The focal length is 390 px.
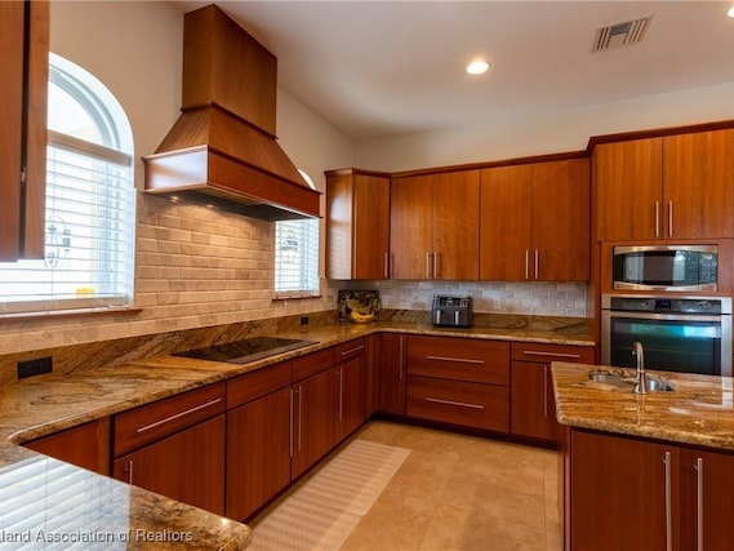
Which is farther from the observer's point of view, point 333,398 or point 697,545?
point 333,398

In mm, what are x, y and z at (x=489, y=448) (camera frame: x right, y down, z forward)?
(994, 1399, 3105)

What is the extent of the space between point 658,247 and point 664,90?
1.45 metres

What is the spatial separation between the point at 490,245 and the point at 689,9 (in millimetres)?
1957

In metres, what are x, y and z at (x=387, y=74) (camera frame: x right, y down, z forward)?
(0.16, -1.53, 2.93)

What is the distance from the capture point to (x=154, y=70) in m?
2.13

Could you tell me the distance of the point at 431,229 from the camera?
377 centimetres

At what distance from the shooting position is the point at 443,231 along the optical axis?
3.72 meters

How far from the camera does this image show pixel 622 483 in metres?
1.32

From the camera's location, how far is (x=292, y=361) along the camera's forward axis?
2.36 metres

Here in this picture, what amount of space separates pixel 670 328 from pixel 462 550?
2.06 meters

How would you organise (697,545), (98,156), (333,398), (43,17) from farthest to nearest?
(333,398), (98,156), (697,545), (43,17)

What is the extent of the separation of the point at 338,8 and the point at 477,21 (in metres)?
0.83

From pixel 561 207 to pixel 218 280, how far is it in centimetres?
280

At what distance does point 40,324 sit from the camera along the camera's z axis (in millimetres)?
1665

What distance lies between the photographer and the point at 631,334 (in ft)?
9.05

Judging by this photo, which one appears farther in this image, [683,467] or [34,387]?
[34,387]

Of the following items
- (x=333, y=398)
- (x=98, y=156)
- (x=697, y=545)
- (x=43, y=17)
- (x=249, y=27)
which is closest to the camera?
(x=43, y=17)

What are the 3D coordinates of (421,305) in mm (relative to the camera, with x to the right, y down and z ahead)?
(582, 317, 4110)

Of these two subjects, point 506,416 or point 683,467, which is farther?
point 506,416

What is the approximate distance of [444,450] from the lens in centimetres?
304

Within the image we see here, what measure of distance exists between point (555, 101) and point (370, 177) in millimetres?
1769

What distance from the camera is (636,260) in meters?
2.75
